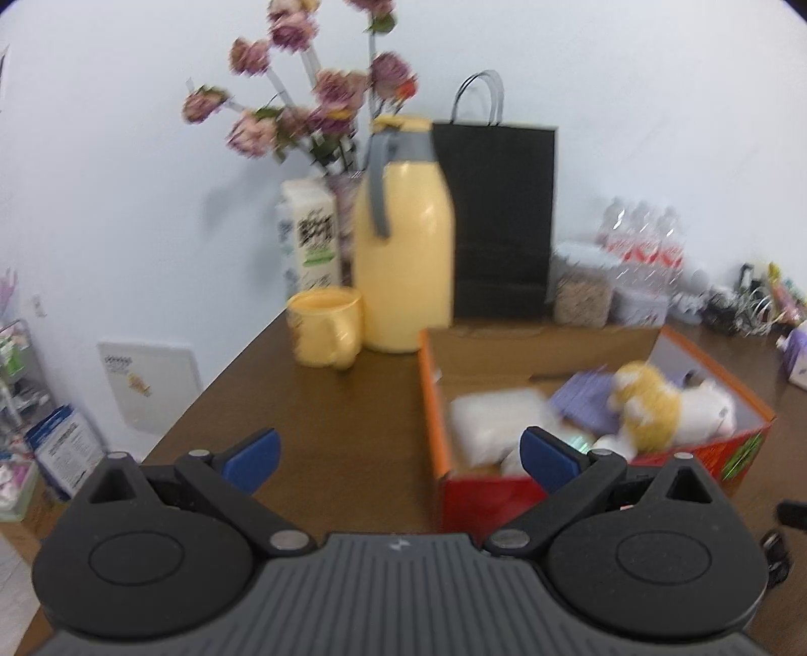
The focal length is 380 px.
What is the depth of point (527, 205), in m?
0.55
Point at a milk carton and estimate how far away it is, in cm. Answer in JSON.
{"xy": [306, 208], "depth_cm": 52.6}
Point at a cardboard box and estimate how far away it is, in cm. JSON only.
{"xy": [460, 361], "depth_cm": 42.5}
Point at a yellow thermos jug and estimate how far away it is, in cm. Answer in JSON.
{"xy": [402, 210], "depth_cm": 44.0}
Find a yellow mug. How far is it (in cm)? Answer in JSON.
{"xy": [323, 317], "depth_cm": 44.7}
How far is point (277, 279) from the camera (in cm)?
77.0
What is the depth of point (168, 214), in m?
0.74
